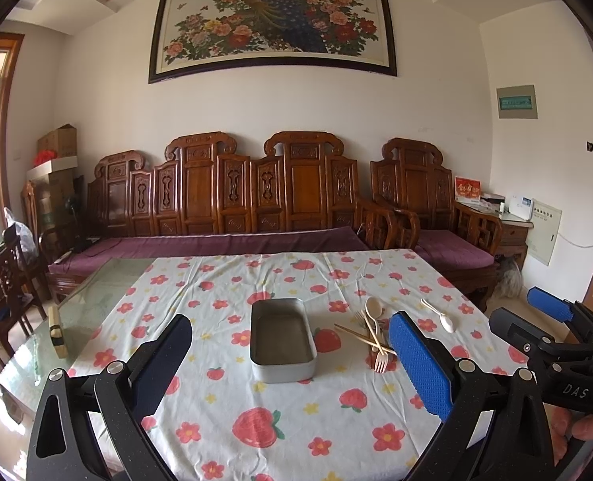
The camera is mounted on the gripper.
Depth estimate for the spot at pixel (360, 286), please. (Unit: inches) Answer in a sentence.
The camera is separated from the spot at pixel (360, 286) by 28.3 in.

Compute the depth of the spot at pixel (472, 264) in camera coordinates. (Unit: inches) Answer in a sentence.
Relative to the camera, the spot at pixel (472, 264) sits at a depth of 42.3 in.

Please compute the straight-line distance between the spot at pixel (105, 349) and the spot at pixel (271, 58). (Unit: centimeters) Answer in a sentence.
A straight line from the spot at pixel (105, 349) to the spot at pixel (271, 58) would be 177.0 cm long.

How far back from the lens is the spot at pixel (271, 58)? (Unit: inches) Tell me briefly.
The depth of the spot at pixel (271, 58) is 51.8 in.

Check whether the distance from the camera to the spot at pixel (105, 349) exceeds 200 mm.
yes

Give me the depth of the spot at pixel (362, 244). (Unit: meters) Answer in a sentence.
The distance between the lens and the spot at pixel (362, 244) is 1.313 m.

